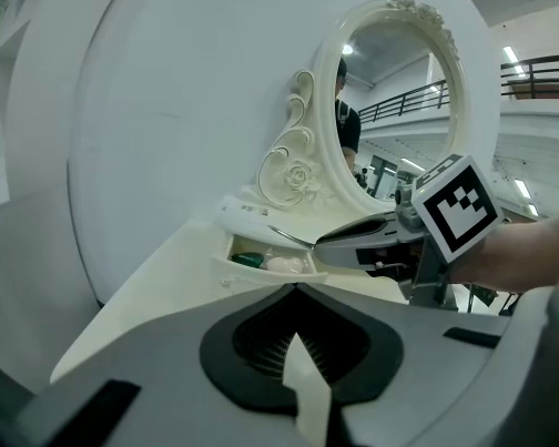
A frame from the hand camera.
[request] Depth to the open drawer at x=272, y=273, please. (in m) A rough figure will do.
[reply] 0.23
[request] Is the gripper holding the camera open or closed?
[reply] It's hard to tell
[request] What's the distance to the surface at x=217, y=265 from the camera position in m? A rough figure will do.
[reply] 0.23
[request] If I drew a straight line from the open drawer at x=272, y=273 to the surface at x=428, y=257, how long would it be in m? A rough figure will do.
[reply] 0.18
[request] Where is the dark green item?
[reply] The dark green item is in the small pull-out compartment of the white vanity, next to something pale.
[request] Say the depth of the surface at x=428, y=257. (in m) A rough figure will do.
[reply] 0.11
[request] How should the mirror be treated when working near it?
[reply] Move slowly and keep hard parts from bumping the mirror, since its glass could crack or scratch.
